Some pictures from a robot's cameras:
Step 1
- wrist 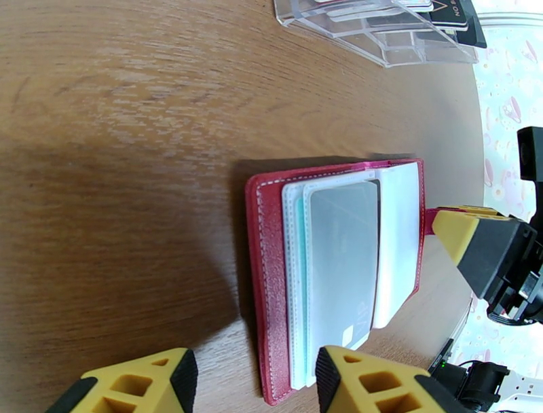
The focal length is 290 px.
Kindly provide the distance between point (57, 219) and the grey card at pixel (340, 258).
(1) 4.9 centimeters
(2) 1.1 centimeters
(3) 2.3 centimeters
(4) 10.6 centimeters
(4)
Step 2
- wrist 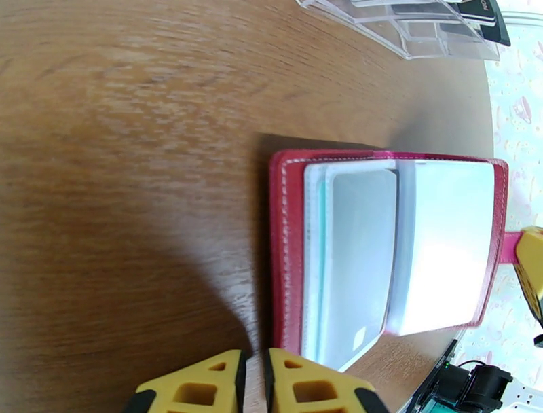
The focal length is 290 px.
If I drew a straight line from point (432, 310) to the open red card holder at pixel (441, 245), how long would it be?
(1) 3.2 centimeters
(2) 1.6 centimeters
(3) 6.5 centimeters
(1)
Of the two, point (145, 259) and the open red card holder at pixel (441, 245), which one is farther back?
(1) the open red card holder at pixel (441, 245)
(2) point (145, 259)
(1)
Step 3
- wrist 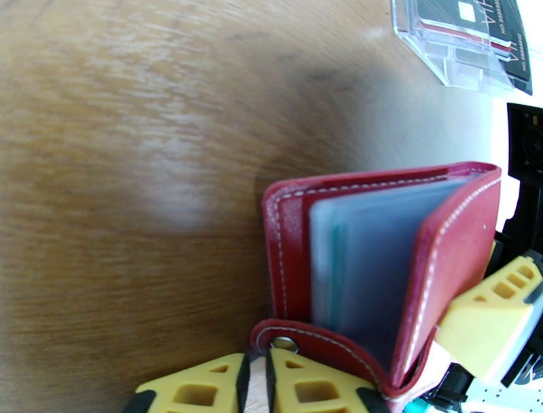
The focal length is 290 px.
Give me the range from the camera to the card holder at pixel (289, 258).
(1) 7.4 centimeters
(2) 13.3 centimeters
(1)
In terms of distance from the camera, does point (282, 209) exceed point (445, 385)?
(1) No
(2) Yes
(1)
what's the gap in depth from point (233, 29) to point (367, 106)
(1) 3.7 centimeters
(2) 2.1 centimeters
(1)
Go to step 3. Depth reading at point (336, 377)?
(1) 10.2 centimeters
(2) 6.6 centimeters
(2)
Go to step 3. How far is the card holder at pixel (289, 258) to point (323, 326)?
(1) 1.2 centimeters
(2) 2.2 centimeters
(2)
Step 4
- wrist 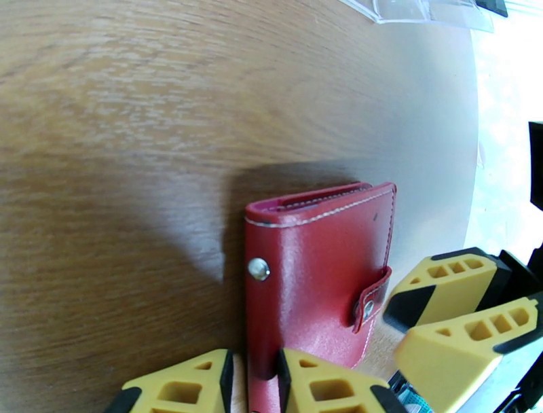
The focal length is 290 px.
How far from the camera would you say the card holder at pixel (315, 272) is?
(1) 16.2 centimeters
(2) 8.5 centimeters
(2)
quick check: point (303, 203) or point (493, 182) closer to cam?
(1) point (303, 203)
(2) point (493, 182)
(1)
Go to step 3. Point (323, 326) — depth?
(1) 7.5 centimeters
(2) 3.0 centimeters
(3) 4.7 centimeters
(1)
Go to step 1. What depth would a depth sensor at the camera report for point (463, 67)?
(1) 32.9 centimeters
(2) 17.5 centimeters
(1)
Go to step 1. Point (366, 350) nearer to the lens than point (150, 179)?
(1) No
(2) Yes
(1)
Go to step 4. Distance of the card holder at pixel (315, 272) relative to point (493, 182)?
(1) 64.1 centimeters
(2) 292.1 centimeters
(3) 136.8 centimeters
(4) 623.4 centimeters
(1)
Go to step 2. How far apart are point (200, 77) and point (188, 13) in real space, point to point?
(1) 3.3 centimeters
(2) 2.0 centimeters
(2)
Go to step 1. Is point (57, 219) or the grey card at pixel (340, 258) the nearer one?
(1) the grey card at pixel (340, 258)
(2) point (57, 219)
(2)
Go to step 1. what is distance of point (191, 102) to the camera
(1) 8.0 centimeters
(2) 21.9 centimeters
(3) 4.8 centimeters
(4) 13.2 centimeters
(1)
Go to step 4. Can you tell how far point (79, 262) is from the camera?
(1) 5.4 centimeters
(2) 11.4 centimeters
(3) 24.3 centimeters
(1)
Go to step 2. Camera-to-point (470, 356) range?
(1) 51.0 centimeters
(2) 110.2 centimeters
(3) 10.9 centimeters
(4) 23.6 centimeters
(1)
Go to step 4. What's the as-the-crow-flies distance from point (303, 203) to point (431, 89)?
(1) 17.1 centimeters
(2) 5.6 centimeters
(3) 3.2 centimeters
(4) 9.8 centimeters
(1)
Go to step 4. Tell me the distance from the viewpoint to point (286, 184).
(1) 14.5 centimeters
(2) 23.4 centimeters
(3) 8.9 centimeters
(3)
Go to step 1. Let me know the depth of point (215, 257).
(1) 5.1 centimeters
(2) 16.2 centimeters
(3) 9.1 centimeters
(3)
